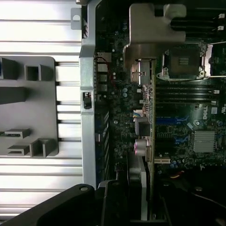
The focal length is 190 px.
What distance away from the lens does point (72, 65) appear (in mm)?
382

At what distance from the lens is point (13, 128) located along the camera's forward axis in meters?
0.407

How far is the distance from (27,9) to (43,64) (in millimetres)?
108

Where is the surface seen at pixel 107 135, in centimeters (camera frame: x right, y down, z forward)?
(-1.0, 4.2, 34.6)

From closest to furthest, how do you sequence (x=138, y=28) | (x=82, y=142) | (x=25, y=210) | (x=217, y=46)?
1. (x=138, y=28)
2. (x=82, y=142)
3. (x=217, y=46)
4. (x=25, y=210)

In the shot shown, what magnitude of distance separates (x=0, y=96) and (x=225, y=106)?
41.2 centimetres

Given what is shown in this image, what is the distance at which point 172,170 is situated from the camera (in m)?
0.376

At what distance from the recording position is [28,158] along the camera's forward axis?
0.420 m

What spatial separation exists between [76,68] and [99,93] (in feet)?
0.247

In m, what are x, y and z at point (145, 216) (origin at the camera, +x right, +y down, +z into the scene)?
(0.020, 0.064, 0.111)

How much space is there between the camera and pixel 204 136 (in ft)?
1.185

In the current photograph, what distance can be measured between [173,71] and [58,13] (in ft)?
0.823

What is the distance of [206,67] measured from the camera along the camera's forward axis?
339 mm

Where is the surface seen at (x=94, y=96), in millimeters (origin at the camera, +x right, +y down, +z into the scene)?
(-22, -19, 221)

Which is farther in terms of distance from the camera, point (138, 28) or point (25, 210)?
point (25, 210)

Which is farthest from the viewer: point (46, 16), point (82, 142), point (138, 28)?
point (46, 16)

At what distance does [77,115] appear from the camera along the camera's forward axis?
39.7 cm

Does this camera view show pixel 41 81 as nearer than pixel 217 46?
No

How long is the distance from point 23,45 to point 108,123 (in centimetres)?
23.3

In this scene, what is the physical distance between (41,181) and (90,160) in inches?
9.98

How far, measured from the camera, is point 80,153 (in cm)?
40.8

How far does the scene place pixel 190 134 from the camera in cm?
36.8

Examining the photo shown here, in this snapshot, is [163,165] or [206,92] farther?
[163,165]
